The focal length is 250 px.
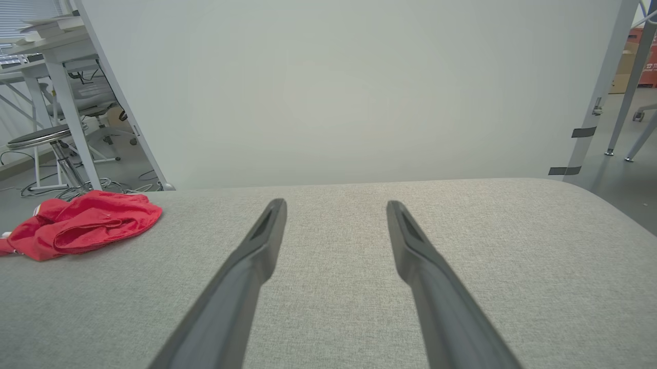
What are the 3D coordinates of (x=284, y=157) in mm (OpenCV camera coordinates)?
(-126, -77, 725)

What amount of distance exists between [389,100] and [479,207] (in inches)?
12.83

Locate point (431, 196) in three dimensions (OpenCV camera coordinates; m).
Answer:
(0.169, 0.021, 0.410)

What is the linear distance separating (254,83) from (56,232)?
0.485 metres

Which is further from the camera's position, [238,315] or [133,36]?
[133,36]

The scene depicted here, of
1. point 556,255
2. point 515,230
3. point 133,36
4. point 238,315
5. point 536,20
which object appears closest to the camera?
point 238,315

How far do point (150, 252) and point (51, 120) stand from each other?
194.9cm

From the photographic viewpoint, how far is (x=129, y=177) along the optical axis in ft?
5.588

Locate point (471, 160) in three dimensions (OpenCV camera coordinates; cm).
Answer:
(34.9, -5.6, 60.9)

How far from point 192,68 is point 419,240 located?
758mm

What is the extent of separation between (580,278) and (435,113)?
0.418 metres

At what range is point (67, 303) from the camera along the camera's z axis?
0.292m

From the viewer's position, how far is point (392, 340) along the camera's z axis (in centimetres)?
21.6

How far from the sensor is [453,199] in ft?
1.290

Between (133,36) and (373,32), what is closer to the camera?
(373,32)

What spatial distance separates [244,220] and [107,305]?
18.9cm

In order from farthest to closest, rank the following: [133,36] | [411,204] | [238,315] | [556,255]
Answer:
[133,36] > [411,204] > [556,255] > [238,315]

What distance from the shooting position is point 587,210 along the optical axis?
0.342 meters

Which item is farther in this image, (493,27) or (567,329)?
(493,27)

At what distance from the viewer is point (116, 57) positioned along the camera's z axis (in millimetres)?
681

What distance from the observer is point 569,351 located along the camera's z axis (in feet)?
0.627

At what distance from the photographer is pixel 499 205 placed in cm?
36.7

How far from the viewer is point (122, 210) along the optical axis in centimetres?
43.1
